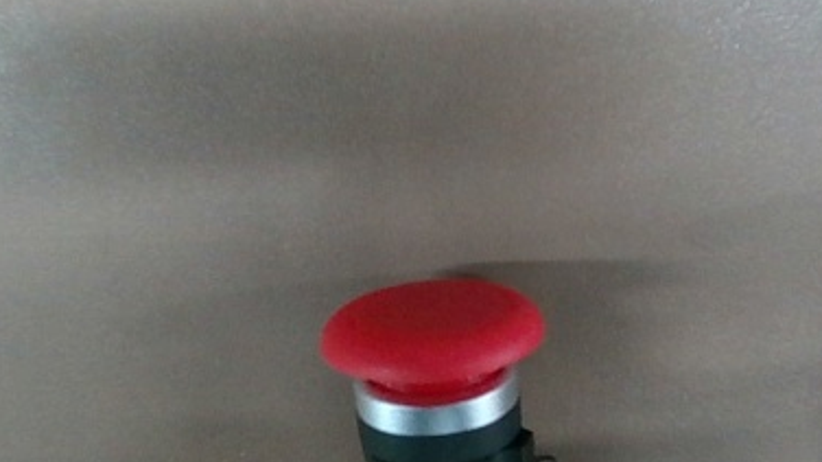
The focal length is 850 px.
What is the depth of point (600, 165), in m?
0.160
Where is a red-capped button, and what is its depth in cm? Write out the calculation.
Location: (427, 340)
Endpoints: (324, 354), (544, 330)
Size in the image = sqrt((544 - 324)^2 + (354 - 330)^2) = 221 px
Real size ≈ 3.7 cm
Distance = focal length * real size / size in the image = 850 * 3.7 / 221 = 14.2 cm
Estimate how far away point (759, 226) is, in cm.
16.1
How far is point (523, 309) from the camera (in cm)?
14.6
